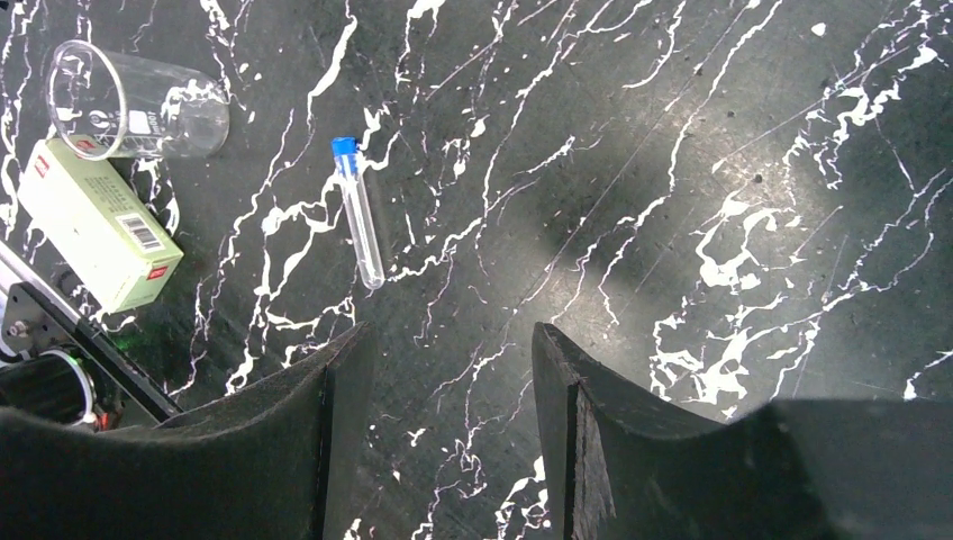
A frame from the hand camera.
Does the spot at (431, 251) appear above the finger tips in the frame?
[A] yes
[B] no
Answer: A
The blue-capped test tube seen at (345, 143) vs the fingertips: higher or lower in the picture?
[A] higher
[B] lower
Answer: A
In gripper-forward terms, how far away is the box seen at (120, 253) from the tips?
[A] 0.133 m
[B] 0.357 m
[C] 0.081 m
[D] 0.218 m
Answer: A
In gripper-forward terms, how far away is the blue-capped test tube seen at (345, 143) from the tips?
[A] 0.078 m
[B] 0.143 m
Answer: B
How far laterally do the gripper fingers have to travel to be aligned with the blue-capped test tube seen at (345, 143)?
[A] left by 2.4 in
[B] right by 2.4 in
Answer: A
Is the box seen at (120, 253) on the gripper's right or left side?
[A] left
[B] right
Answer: A
